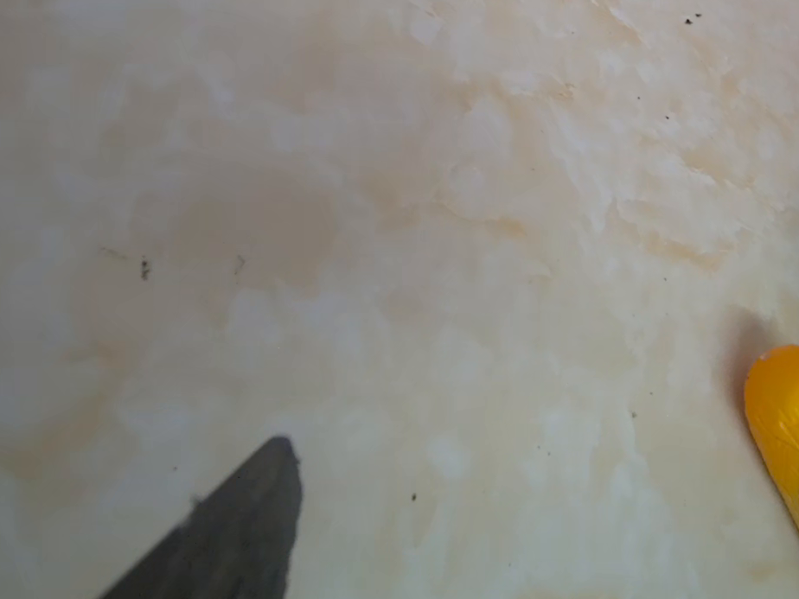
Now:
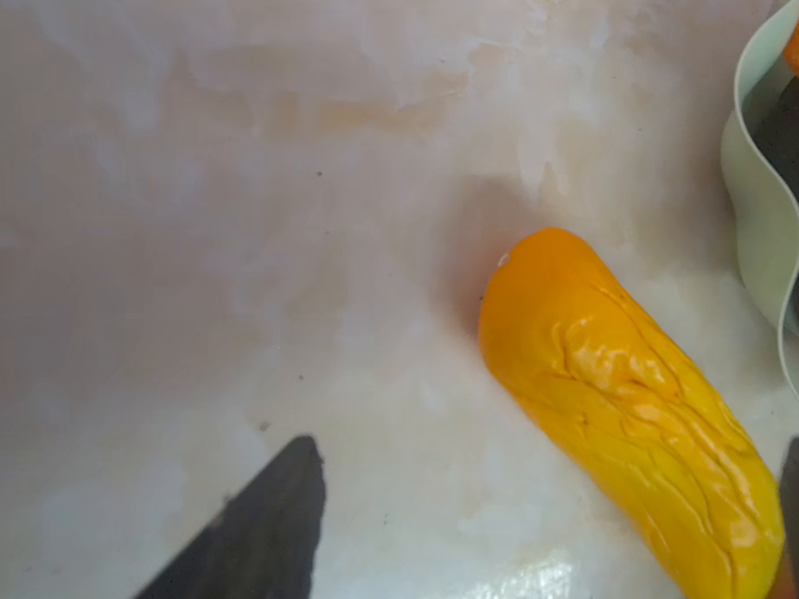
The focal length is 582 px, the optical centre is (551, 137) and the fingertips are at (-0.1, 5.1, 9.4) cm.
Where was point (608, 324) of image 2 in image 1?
out of view
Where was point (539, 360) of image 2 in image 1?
[790, 426]
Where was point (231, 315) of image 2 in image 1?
[625, 344]
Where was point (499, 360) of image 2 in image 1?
[758, 420]
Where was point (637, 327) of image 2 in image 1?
out of view
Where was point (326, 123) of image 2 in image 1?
[669, 251]
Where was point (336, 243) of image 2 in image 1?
[670, 322]
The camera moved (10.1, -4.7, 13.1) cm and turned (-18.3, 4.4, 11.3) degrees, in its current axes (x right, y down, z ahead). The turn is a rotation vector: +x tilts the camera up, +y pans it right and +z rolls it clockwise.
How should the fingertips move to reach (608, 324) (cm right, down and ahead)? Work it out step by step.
In image 1: out of view, so can't triangulate
Depth ≈ 15.3 cm
Right of the camera ≈ 1.5 cm
Down from the camera ≈ 4.6 cm
From the fingertips = (right, down, depth) - fingertips = (1.5, 4.6, 15.3) - (-0.1, 5.1, 9.4) = (1.6, -0.5, 5.9) cm
Would the fingertips close on that exact spot? no
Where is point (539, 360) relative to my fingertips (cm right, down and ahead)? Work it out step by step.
In image 1: (790, 426)
Lens distortion: small
With the camera's turn undone = (790, 426) rotated by (18.3, -4.4, -11.3) degrees = (751, 175)
Disparity in x = 751 - 539 = 212 px
Pixels from centre = 751 - 551 = 200 px
Depth = (focal length × move right - pixels from centre × move ahead) / disparity = (582 × 10.1 - 200 × 13.1) / 212 = (5878.2 - 2620) / 212 = 3258.2 / 212 = 15.4 cm
Right of the camera ≈ -0.3 cm
Down from the camera ≈ 5.5 cm
From the fingertips = (right, down, depth) - fingertips = (-0.3, 5.5, 15.4) - (-0.1, 5.1, 9.4) = (-0.2, 0.4, 6.0) cm
Would the fingertips close on that exact spot? no
